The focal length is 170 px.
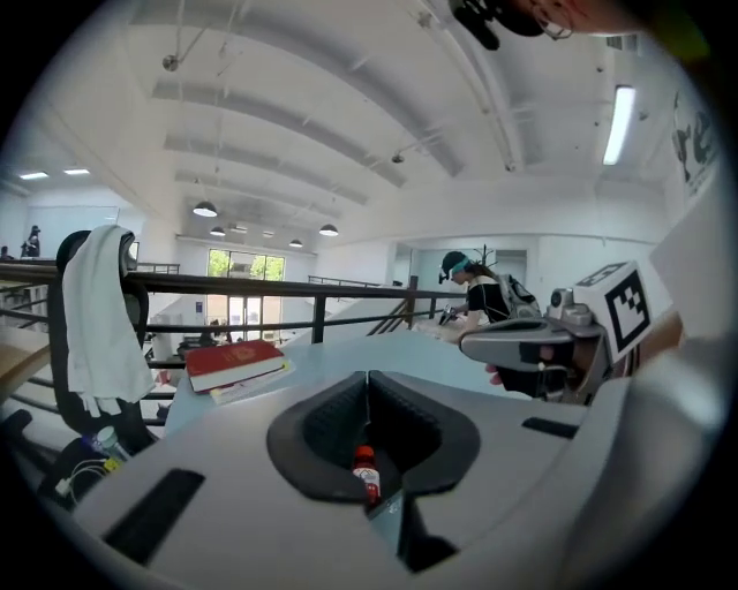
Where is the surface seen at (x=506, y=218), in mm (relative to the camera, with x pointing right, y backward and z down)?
(2693, -2723, -1422)

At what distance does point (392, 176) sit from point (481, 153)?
81.30 inches

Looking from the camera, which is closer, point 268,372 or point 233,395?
point 233,395

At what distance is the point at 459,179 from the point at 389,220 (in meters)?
2.130

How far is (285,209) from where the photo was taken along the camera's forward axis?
521.4 cm

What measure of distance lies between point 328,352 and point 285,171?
4.479 meters

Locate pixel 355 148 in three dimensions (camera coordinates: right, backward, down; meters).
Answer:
(-0.256, -2.937, -2.903)

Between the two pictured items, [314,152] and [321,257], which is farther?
[321,257]

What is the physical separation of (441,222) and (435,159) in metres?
1.405

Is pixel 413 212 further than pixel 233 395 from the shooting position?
Yes

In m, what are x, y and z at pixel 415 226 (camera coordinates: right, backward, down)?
(1.192, -4.163, -1.638)

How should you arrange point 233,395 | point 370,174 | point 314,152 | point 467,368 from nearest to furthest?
point 233,395
point 467,368
point 314,152
point 370,174

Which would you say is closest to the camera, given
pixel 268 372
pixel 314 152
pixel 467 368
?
pixel 268 372

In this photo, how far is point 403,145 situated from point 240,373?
3.917 m

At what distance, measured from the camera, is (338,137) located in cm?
264.5

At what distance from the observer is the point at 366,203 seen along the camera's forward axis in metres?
5.243

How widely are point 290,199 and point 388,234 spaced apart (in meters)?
3.109

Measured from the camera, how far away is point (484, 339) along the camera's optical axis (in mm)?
151

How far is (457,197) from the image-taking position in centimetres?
339.6

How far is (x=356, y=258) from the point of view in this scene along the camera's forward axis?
18.668 ft

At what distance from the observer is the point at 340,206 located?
5.493 meters

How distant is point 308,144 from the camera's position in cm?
275.5

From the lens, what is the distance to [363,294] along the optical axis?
1220mm
